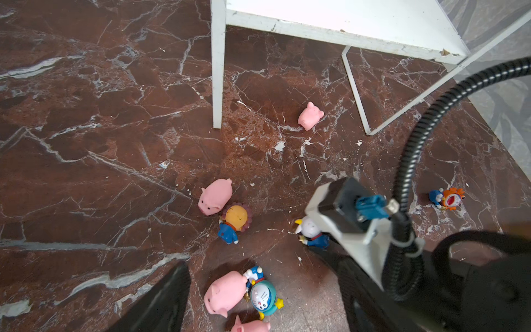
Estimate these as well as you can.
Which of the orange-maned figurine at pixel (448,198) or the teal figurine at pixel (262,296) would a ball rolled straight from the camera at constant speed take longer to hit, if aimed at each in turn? the orange-maned figurine
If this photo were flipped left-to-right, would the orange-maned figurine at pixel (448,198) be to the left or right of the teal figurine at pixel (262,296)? left
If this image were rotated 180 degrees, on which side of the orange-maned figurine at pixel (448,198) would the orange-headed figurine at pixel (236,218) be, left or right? right
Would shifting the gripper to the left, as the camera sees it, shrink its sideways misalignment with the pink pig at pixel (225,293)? yes
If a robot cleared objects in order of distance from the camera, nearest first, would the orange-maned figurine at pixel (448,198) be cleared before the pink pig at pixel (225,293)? no
